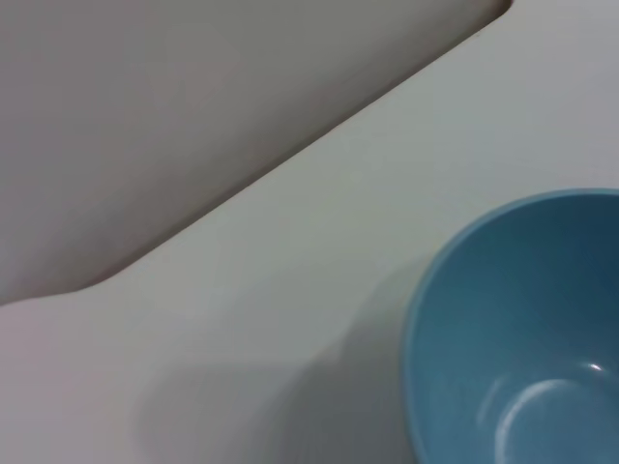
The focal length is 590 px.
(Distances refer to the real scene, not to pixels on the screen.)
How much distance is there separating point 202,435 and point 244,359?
36mm

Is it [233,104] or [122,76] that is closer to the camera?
[122,76]

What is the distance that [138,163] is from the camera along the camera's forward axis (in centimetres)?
29.4

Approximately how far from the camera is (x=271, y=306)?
0.891ft

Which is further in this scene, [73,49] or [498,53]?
[498,53]

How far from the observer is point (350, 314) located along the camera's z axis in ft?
0.876

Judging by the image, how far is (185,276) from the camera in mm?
284

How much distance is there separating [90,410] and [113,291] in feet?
0.189

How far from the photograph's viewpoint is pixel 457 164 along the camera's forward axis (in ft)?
1.039

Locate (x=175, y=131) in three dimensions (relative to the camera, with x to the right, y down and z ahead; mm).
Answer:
(-64, -52, 296)

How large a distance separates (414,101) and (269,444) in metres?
0.211

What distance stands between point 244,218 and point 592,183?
0.179m

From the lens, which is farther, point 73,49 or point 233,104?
point 233,104

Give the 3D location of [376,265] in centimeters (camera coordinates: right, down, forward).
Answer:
(3.5, 1.5, 28.2)

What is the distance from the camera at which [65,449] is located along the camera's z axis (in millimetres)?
238

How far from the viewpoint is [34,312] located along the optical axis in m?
0.277

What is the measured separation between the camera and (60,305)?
27.9 cm
